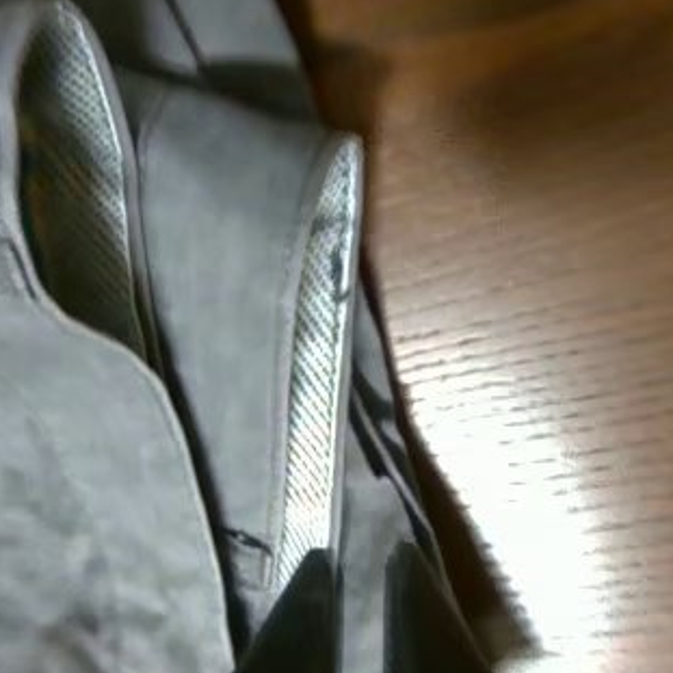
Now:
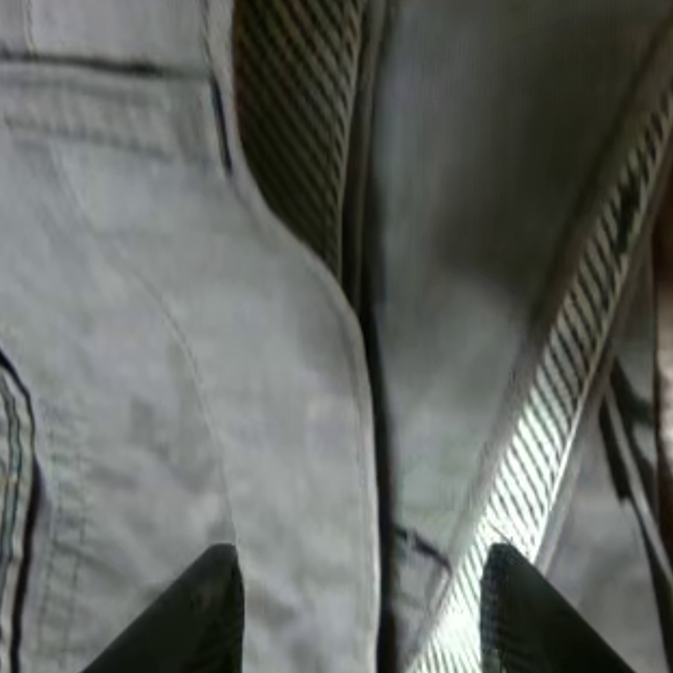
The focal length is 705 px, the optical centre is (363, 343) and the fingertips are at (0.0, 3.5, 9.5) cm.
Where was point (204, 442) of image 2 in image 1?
[67, 493]
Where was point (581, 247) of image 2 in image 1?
[309, 303]
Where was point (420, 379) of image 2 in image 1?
[218, 414]
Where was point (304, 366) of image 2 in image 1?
[131, 419]
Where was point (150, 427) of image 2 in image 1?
[21, 489]
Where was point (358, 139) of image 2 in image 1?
[135, 251]
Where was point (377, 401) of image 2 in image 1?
[189, 435]
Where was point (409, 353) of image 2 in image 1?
[204, 396]
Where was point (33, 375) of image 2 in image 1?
out of view
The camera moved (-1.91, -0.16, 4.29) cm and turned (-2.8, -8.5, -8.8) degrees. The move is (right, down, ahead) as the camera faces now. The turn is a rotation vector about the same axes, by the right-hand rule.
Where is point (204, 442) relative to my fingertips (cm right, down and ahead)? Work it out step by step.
Same point in image 1: (67, 493)
Lens distortion: small
Without the rotation = (67, 493) rotated by (2.8, 8.5, 8.8) degrees = (170, 414)
Shift in x = 170 - 204 = -34 px
Pixels from centre = 170 - 363 = -193 px
Depth = (focal length × move right - pixels from centre × move ahead) / shift = (705 × (-1.91) - (-193) × 4.29) / (-34) = (-1346.55 - (-827.97)) / (-34) = -518.58 / (-34) = 15.3 cm
Right of the camera = (x - centre x) × depth / focal length = (204 - 363) × 15.3 / 705 = -3.5 cm
Down from the camera = (y - centre y) × depth / focal length = (442 - 343) × 15.3 / 705 = 2.1 cm
From the fingertips = (right, down, depth) - fingertips = (-3.5, 2.1, 15.3) - (0.0, 3.5, 9.5) = (-3.5, -1.4, 5.8) cm
Between the fingers? no
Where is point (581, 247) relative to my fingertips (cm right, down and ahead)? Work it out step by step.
Same point in image 1: (309, 303)
Lens distortion: small
Without the rotation = (309, 303) rotated by (2.8, 8.5, 8.8) degrees = (423, 269)
Shift in x = 423 - 581 = -158 px
Pixels from centre = 423 - 363 = 60 px
Depth = (focal length × move right - pixels from centre × move ahead) / shift = (705 × (-1.91) - 60 × 4.29) / (-158) = (-1346.55 - 257.4) / (-158) = -1603.95 / (-158) = 10.2 cm
Right of the camera = (x - centre x) × depth / focal length = (581 - 363) × 10.2 / 705 = 3.2 cm
Down from the camera = (y - centre y) × depth / focal length = (247 - 343) × 10.2 / 705 = -1.4 cm
From the fingertips = (right, down, depth) - fingertips = (3.2, -1.4, 10.2) - (0.0, 3.5, 9.5) = (3.2, -4.9, 0.7) cm
Between the fingers? no
